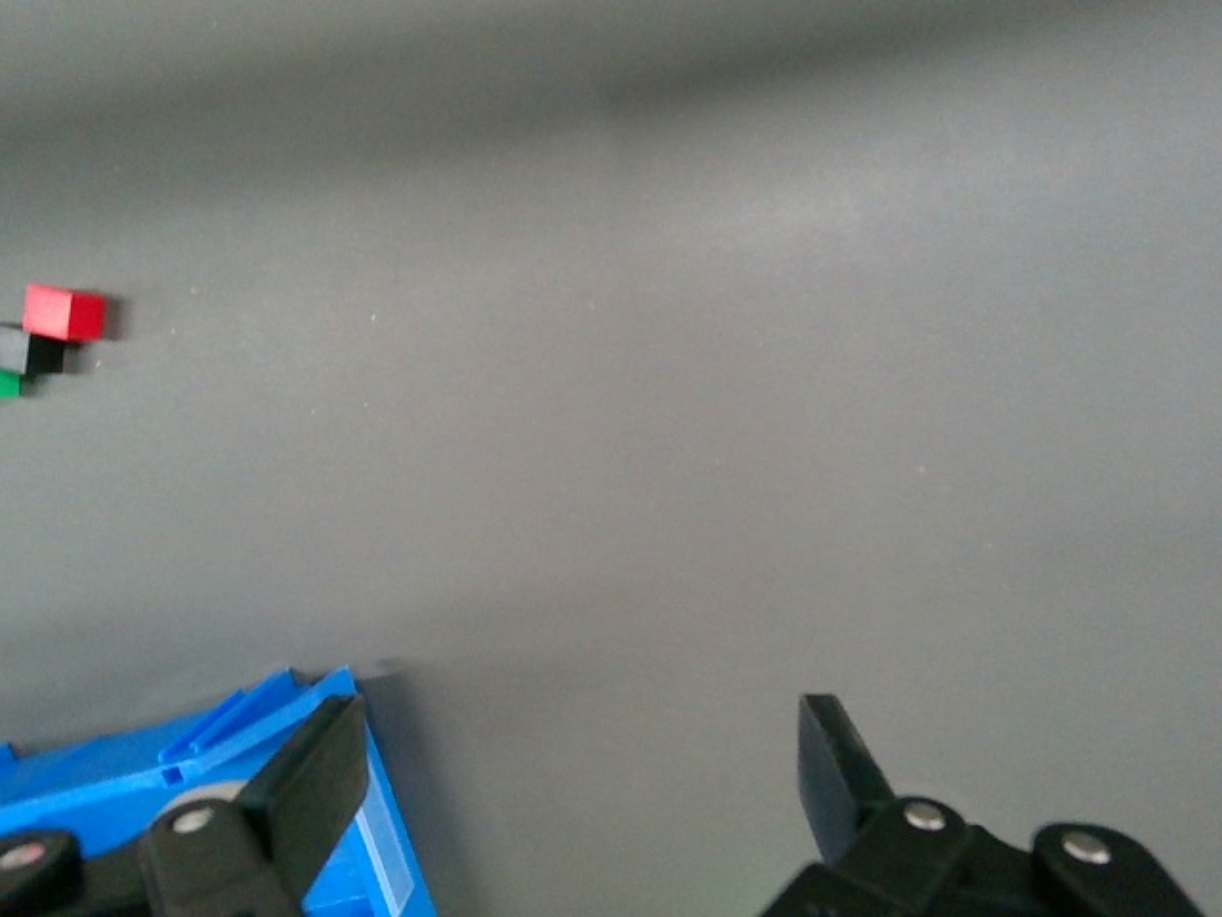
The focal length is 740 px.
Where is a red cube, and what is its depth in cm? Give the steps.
Pixel: (58, 314)
Endpoints: (60, 338), (68, 291)
Apparent span = sqrt((68 - 60)^2 + (338 - 291)^2) = 48 px
True span: about 3.7 cm
Distance = focal length * true span / apparent span = 740 * 3.7 / 48 = 57.0 cm
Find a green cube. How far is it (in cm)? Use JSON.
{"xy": [10, 383], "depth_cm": 59.3}
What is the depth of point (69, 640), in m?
0.64
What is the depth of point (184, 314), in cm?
59.7
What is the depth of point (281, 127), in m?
0.57
